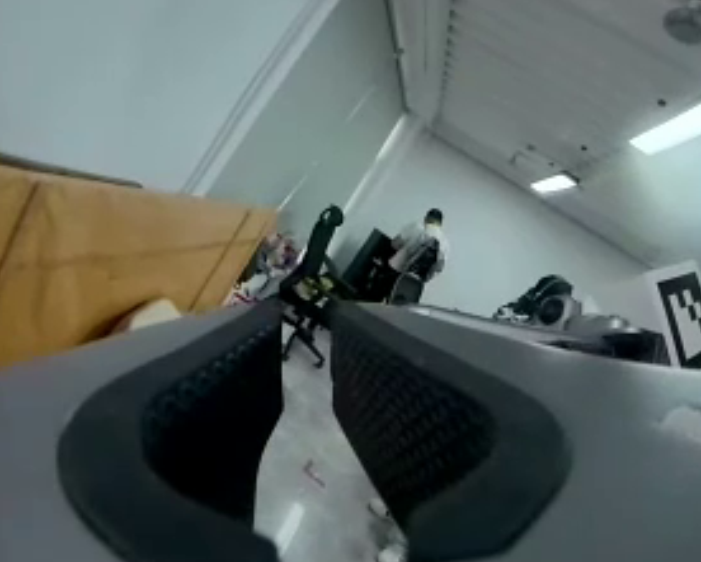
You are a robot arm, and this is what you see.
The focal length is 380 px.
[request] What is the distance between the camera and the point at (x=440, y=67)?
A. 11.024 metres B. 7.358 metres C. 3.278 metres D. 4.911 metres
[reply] C.
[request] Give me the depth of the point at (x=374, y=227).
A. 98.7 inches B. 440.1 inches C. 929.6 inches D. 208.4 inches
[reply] D.
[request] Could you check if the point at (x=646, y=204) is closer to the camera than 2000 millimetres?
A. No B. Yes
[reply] A.
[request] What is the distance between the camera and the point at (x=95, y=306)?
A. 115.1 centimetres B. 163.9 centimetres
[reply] A.
